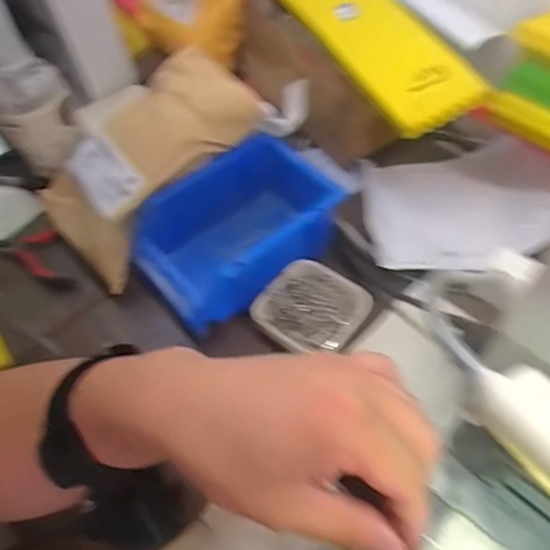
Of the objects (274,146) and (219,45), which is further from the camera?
(219,45)

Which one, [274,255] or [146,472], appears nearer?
[146,472]

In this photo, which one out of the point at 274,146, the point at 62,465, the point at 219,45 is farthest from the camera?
the point at 219,45

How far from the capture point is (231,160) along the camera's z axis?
1.596ft

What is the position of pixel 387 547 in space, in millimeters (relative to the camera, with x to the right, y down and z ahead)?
(52, 125, 228)

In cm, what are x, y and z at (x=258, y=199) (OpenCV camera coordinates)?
(-1.8, -8.3, 54.8)

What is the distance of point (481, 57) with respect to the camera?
453 mm

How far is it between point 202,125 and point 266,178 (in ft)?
0.318

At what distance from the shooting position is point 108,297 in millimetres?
492

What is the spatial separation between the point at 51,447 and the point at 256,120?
33.6cm

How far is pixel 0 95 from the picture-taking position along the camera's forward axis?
543 mm

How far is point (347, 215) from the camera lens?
52.5 centimetres

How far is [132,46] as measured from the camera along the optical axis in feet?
2.421

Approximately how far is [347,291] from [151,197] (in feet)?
0.653

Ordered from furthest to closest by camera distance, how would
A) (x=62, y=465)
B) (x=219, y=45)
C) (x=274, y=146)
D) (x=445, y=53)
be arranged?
(x=219, y=45) > (x=274, y=146) > (x=445, y=53) > (x=62, y=465)

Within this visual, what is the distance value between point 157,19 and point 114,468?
0.621 meters

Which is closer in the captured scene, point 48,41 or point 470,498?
point 470,498

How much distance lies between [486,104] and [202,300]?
29.7 centimetres

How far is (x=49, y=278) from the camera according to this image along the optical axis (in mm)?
509

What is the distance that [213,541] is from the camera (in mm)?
369

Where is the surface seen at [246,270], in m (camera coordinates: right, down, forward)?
(-0.026, -0.004, 0.449)

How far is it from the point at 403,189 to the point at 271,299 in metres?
0.228

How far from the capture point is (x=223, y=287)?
0.447 metres
